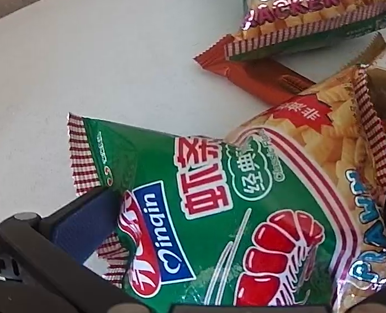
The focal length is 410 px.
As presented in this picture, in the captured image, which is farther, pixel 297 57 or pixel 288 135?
pixel 297 57

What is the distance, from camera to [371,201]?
0.410 ft

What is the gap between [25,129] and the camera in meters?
0.250

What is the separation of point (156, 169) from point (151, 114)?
108 mm

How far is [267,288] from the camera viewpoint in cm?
11.7

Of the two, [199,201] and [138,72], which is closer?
[199,201]

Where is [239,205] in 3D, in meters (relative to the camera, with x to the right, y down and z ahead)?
(0.014, 0.015, 0.124)

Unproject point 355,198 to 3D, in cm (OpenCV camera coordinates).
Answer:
(5.1, 1.4, 12.4)

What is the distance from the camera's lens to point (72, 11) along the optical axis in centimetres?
32.5

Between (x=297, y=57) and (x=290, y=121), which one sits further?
(x=297, y=57)

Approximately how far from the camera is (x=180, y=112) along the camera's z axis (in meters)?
0.238

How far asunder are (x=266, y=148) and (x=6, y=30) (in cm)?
29.3

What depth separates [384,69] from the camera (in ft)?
0.620

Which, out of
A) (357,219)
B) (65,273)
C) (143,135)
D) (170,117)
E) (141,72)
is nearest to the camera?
(65,273)

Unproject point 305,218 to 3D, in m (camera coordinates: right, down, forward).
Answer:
(0.033, 0.019, 0.120)

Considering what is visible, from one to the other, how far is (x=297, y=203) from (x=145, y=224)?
4.8 centimetres

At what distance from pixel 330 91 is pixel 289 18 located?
0.073 meters

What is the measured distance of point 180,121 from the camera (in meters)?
0.234

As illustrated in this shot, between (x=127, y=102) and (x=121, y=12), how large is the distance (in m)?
0.104

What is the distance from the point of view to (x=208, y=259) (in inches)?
4.87

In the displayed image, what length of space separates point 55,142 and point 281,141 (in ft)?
0.509

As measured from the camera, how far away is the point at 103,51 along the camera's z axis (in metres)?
0.284

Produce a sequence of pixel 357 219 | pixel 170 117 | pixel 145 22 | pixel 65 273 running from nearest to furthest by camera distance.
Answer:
pixel 65 273 → pixel 357 219 → pixel 170 117 → pixel 145 22
